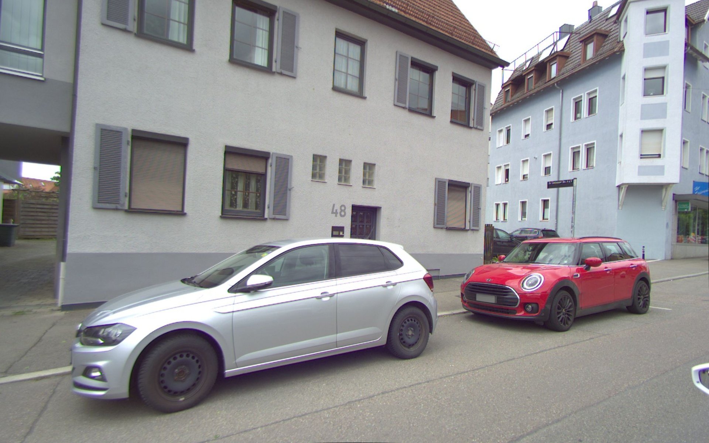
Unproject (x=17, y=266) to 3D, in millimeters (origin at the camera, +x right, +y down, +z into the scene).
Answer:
(-9170, 1101, 9827)

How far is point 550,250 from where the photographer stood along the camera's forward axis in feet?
25.1

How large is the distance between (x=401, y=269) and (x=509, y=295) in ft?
7.36

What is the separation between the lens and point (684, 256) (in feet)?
62.9

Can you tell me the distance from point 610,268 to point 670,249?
60.4 ft

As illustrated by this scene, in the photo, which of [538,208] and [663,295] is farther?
[538,208]

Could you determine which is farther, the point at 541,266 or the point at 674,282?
the point at 674,282

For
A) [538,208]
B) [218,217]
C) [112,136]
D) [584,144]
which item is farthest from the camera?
[538,208]

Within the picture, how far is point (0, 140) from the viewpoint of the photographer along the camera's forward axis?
26.1 ft

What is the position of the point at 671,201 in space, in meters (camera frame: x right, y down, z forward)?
(17.19, -1.18, 19.91)

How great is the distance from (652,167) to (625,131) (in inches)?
86.3

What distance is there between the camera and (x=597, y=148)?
21439 millimetres

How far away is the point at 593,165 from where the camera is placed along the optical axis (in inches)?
850

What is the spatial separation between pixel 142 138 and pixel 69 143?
3.57 feet

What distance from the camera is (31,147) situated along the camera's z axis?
874 centimetres

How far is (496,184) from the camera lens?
30.9m

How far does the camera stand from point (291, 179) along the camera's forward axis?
835 centimetres

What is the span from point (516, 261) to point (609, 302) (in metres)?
1.79

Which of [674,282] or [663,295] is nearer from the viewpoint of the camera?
[663,295]

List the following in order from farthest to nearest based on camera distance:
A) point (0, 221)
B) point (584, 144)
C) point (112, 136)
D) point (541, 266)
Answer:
1. point (584, 144)
2. point (0, 221)
3. point (112, 136)
4. point (541, 266)

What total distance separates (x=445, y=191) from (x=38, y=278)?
1071 cm

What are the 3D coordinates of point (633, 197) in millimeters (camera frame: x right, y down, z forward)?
(15101, -1387, 19889)

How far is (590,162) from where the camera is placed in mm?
21801
